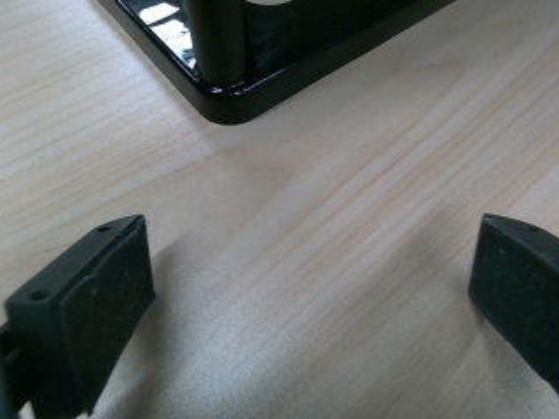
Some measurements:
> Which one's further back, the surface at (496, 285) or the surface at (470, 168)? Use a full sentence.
Of the pair the surface at (496, 285) and the surface at (470, 168), the one farther out is the surface at (470, 168).
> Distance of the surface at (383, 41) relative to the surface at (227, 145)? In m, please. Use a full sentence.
Measured point to point, the surface at (227, 145) and the surface at (383, 41) are 0.075m apart.
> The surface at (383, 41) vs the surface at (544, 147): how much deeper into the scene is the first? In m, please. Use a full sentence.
From the viewpoint, the surface at (383, 41) is farther than the surface at (544, 147) by approximately 0.020m.
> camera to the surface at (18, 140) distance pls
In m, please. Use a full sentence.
Measured from the camera, the surface at (18, 140) is 0.121m away.
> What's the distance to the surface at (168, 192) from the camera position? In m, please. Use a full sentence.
The estimated depth of the surface at (168, 192) from the camera is 0.113m.
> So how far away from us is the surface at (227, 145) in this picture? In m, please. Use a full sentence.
The distance between the lens and the surface at (227, 145) is 0.122m.
